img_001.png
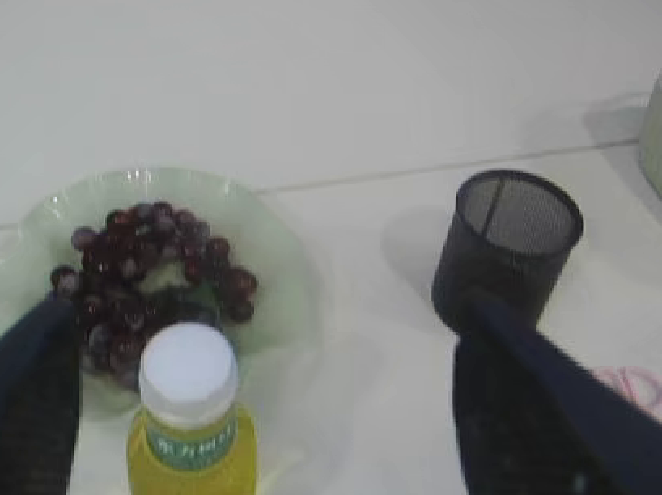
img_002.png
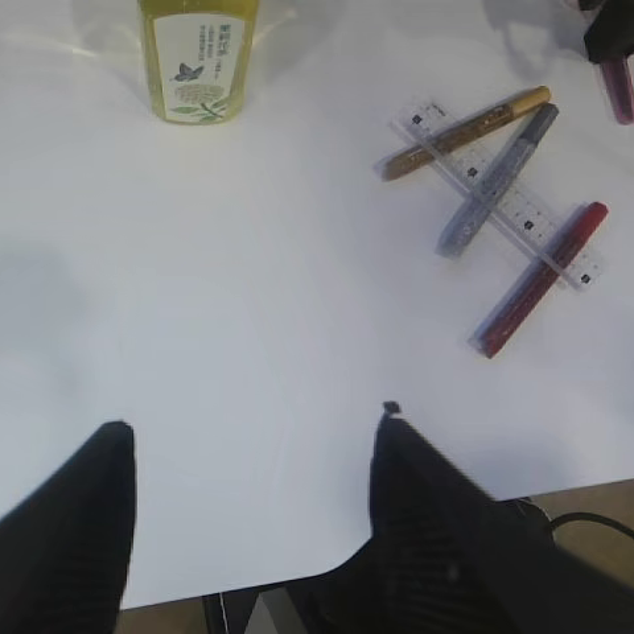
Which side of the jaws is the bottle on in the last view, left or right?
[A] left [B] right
[A]
